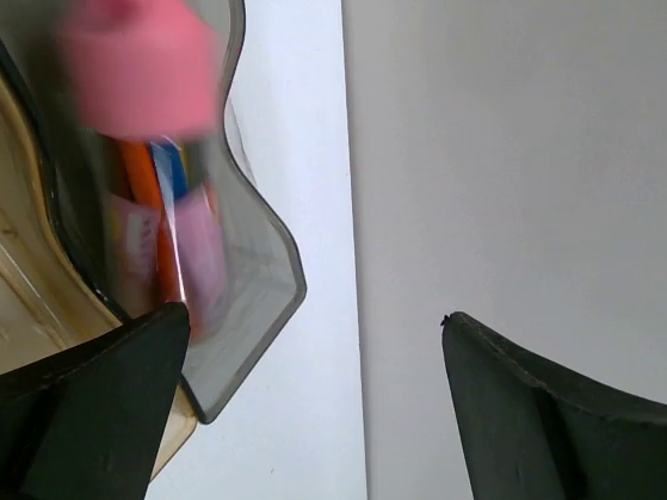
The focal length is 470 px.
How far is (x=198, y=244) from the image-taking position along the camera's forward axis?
18.0cm

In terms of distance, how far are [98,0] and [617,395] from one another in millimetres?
159

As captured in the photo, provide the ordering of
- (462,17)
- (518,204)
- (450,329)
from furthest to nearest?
(518,204), (462,17), (450,329)

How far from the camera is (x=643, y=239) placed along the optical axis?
26.7 cm

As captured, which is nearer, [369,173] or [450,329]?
[450,329]

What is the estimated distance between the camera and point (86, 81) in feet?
0.457

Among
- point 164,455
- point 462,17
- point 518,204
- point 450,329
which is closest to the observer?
point 450,329

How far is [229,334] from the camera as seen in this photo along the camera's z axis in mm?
204

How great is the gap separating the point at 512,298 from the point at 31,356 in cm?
29.6

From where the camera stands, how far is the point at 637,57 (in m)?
0.228

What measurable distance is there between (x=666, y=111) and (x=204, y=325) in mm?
242

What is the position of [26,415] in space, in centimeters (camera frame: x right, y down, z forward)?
(-4.8, 2.6, 7.2)

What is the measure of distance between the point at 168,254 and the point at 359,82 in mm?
204

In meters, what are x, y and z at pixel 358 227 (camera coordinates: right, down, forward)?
(0.021, -0.019, 0.392)

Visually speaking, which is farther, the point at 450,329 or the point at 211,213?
the point at 211,213

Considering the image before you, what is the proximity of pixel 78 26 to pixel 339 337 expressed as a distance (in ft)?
1.088

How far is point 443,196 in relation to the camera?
330mm

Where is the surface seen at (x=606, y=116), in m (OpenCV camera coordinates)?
(0.144, -0.070, 0.248)

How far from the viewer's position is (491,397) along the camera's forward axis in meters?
0.103

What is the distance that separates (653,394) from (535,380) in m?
0.297

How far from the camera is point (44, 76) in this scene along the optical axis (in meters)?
0.156

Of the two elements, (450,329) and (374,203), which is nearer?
(450,329)

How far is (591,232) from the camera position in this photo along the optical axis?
28.3 cm
